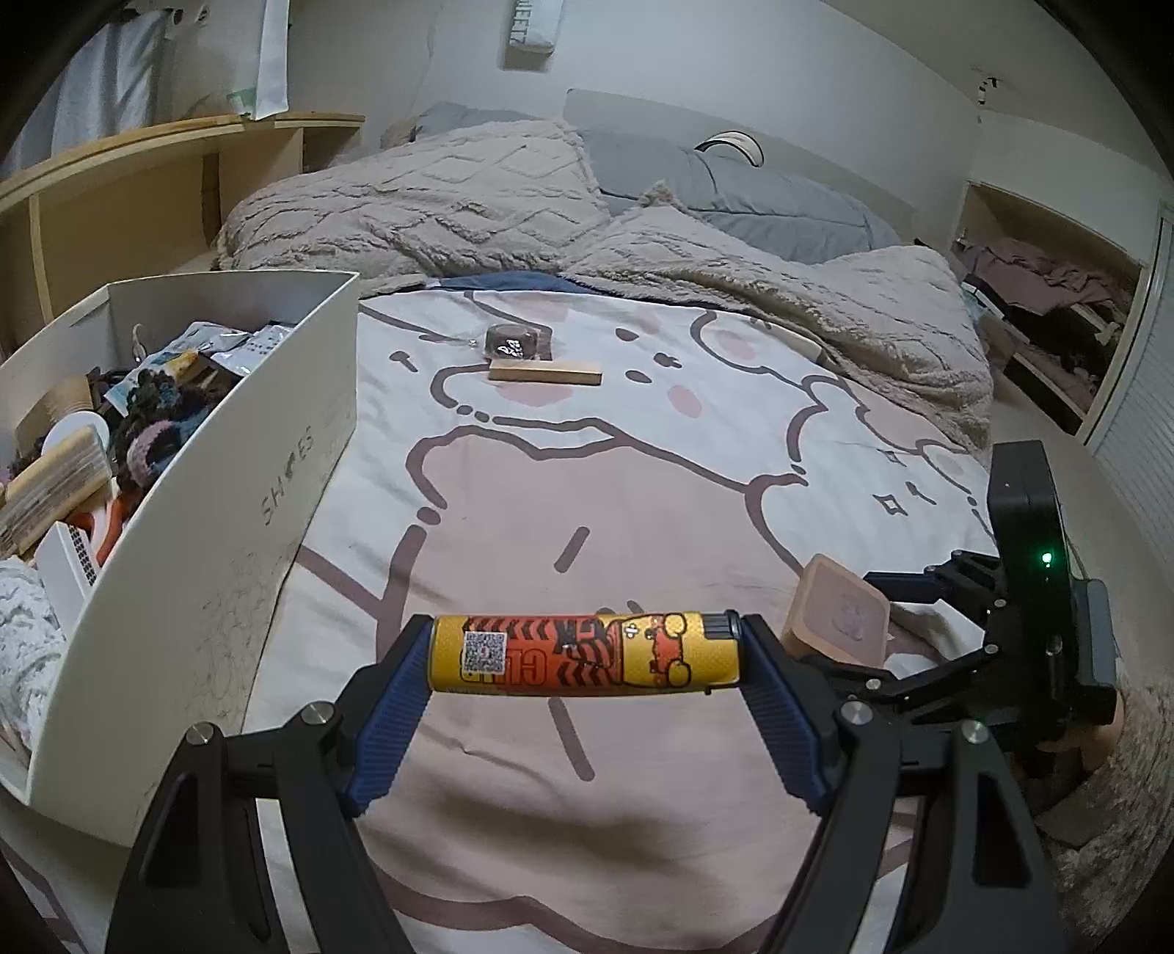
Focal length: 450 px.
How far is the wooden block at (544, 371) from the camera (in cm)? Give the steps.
Real size ≈ 9.8 cm
Edge pixels: (489, 369), (602, 374)
Size in pixels = √((602 − 489)² + (374 − 369)²) = 113 px
Depth = focal length × real size / size in pixels = 450 × 9.8 / 113 = 39.0 cm
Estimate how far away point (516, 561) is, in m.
0.234
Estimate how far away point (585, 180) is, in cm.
67.0
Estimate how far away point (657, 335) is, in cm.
46.5
